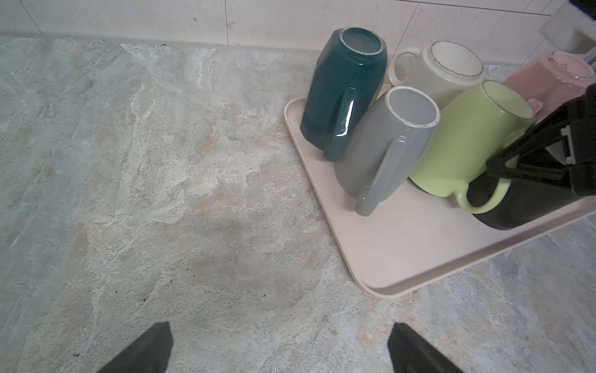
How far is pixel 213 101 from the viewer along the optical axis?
0.34m

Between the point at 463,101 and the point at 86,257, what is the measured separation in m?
0.41

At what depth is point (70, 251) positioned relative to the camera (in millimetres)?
206

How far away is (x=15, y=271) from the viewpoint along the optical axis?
190 mm

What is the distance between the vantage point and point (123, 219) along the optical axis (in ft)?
0.75

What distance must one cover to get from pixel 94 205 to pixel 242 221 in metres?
0.16

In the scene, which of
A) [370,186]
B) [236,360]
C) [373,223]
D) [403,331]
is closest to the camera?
[403,331]

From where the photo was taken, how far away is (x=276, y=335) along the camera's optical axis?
0.667 ft

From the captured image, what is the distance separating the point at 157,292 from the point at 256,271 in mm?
92

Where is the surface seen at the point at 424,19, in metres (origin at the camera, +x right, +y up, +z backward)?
(0.232, 0.287, -0.461)

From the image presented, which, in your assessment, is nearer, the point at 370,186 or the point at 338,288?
the point at 338,288

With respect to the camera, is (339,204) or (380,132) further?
(339,204)

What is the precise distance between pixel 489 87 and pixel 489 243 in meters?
0.16

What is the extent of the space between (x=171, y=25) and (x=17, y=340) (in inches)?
17.26

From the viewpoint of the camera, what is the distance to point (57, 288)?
0.19 m

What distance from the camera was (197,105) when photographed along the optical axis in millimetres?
325

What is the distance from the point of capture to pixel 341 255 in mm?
251

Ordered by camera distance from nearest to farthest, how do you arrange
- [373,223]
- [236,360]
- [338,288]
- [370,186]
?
[236,360]
[338,288]
[370,186]
[373,223]

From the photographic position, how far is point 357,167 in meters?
0.26

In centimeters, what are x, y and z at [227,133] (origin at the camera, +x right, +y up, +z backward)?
(-9.6, 6.5, -30.9)

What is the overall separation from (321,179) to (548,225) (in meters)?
0.30

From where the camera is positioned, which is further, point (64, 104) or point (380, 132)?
point (64, 104)

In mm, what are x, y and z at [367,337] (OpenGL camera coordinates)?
(65, -132, -216)
